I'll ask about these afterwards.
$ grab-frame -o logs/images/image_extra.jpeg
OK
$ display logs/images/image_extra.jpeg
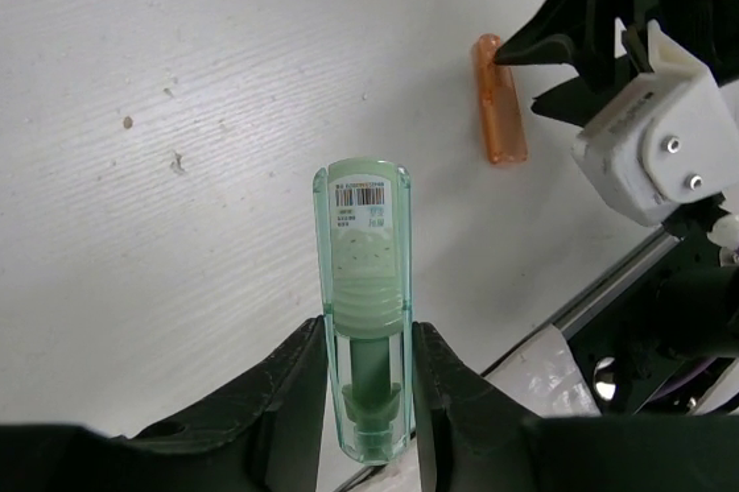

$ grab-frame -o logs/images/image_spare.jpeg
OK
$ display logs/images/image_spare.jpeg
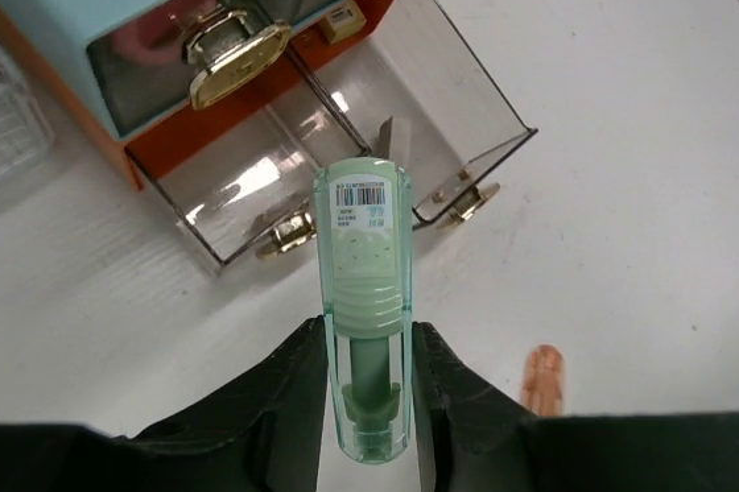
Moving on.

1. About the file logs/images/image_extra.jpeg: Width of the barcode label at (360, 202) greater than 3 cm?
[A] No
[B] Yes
A
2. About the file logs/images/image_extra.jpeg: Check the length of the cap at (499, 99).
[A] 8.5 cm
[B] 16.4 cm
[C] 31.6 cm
A
